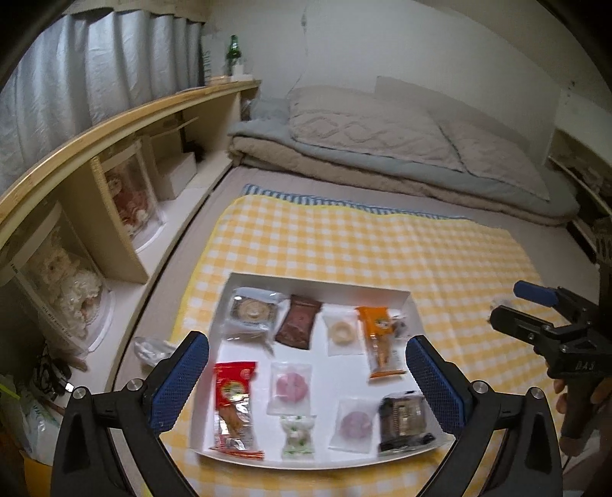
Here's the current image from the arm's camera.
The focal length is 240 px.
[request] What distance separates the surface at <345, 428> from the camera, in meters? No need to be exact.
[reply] Roughly 0.25 m.
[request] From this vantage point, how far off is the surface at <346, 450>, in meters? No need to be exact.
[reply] Roughly 0.23 m.
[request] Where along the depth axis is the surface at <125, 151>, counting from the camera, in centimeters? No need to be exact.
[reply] Roughly 30 cm.
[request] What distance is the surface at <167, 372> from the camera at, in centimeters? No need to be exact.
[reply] Roughly 7 cm.
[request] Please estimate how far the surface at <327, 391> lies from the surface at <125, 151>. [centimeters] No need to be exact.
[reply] Roughly 51 cm.
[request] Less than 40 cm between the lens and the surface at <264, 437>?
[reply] Yep.
